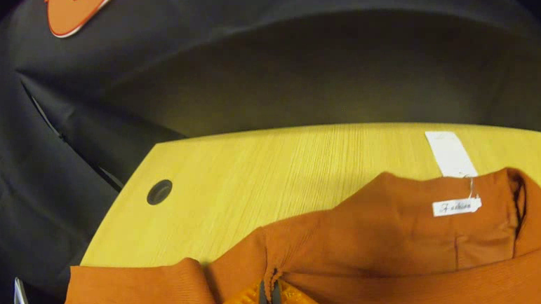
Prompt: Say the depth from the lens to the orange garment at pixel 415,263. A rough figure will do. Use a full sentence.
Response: From where the picture was taken, the orange garment at pixel 415,263 is about 0.13 m away.

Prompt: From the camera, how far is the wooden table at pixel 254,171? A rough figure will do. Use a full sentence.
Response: From the lens, the wooden table at pixel 254,171 is about 0.29 m away.

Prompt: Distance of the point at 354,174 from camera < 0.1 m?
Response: no

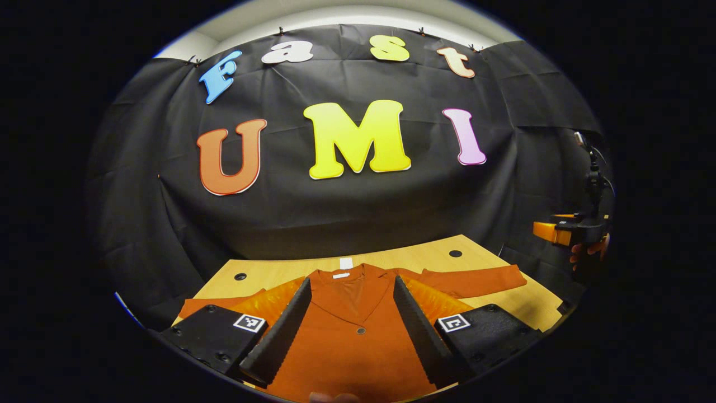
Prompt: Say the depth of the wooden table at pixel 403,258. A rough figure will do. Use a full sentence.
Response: From where the picture was taken, the wooden table at pixel 403,258 is about 0.62 m away.

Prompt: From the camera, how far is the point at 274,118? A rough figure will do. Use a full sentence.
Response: From the lens, the point at 274,118 is about 0.52 m away.

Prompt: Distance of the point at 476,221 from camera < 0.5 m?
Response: no

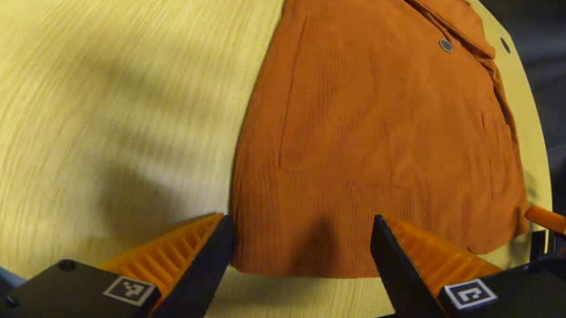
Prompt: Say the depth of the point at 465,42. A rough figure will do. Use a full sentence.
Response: From where the picture was taken, the point at 465,42 is about 0.35 m away.

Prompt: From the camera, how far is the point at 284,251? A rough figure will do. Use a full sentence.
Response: From the lens, the point at 284,251 is about 0.17 m away.

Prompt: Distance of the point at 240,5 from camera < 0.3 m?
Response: yes

